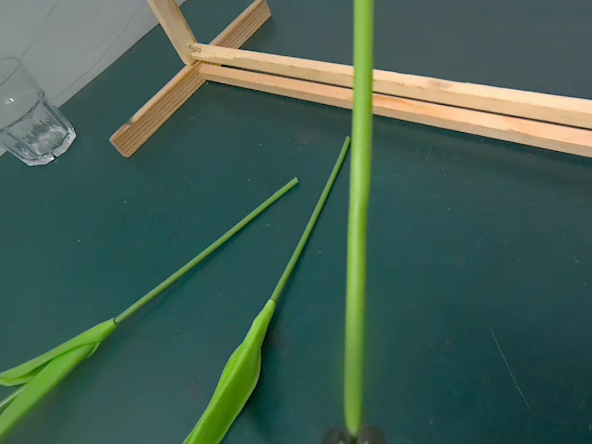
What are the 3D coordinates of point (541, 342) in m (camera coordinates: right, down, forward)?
(0.145, 0.066, 0.209)

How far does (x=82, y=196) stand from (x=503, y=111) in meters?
0.427

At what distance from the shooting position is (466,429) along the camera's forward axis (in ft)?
0.647

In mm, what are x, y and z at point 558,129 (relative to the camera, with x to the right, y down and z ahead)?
(197, -65, 269)

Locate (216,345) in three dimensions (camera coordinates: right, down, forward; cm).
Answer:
(-5.4, 8.3, 28.1)

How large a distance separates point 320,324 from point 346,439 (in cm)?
17.7

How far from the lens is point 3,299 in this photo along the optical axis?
1.276 ft

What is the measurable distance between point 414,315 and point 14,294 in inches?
14.35

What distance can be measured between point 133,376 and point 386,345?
7.20 inches

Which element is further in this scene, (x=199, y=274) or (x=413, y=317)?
(x=199, y=274)

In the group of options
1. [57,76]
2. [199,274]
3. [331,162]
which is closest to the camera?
[199,274]

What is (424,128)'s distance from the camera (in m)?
0.346

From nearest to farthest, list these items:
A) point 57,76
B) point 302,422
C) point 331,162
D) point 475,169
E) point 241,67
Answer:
1. point 302,422
2. point 475,169
3. point 331,162
4. point 241,67
5. point 57,76

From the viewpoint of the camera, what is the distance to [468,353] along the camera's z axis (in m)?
0.219

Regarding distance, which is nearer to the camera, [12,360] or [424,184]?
[424,184]

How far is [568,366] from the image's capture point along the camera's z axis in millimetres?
197

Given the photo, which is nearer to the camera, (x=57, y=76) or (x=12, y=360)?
(x=12, y=360)

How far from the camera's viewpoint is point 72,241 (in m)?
0.410

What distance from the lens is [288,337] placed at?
0.266 meters

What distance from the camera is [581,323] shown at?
0.207 m

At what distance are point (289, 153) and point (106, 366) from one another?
0.228m

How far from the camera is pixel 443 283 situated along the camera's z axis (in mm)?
251

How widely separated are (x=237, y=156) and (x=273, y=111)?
0.222 ft
